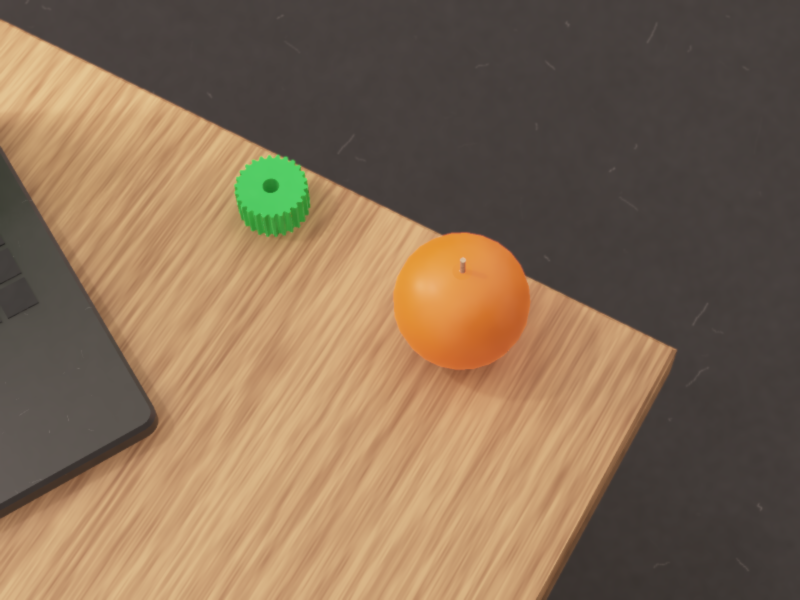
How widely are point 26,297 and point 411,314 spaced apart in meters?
0.188

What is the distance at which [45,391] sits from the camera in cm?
68.3

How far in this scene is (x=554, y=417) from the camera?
2.244 feet

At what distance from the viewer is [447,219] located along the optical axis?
1.487 m

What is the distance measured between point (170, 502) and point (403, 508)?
105mm

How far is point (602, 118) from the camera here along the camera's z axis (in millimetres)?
1539

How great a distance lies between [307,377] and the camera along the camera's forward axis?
0.696m

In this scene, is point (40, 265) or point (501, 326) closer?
point (501, 326)

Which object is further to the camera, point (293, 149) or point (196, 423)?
point (293, 149)

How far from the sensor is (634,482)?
4.448ft

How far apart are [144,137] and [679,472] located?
0.753 metres

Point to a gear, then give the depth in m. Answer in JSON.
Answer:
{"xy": [272, 195], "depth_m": 0.720}

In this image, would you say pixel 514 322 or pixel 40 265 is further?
pixel 40 265

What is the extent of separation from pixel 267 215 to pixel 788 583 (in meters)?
0.776

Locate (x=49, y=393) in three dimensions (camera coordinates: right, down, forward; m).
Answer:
(-0.161, 0.043, 0.682)

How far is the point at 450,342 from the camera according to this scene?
2.151 ft

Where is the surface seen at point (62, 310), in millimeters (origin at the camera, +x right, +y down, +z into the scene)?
(-160, 5, 702)

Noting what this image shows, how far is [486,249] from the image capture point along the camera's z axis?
0.664 meters
